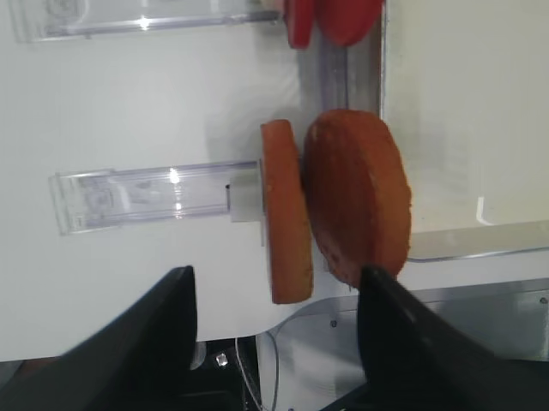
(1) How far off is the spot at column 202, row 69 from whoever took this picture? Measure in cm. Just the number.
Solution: 25.0
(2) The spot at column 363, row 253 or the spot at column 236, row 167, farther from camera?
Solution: spot at column 236, row 167
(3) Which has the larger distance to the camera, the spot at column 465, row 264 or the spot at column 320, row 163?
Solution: spot at column 465, row 264
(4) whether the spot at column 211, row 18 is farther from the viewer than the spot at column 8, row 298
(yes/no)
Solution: No.
